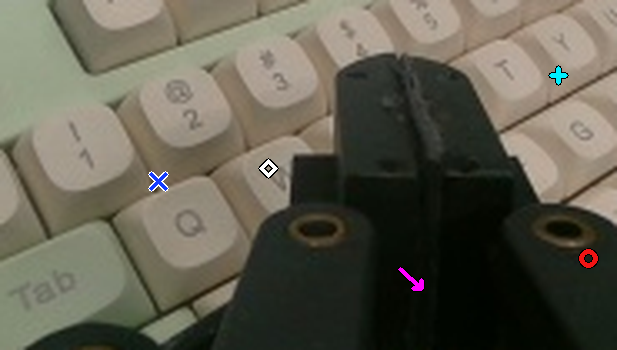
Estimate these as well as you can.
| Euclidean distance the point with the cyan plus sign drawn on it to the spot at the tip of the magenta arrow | 9 centimeters. |
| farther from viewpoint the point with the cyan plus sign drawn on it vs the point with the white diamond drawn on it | The point with the cyan plus sign drawn on it. |
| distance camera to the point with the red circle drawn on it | 7 centimeters. |
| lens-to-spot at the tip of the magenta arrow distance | 8 centimeters. |
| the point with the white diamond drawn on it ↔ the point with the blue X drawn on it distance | 2 centimeters. |
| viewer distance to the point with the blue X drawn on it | 13 centimeters. |
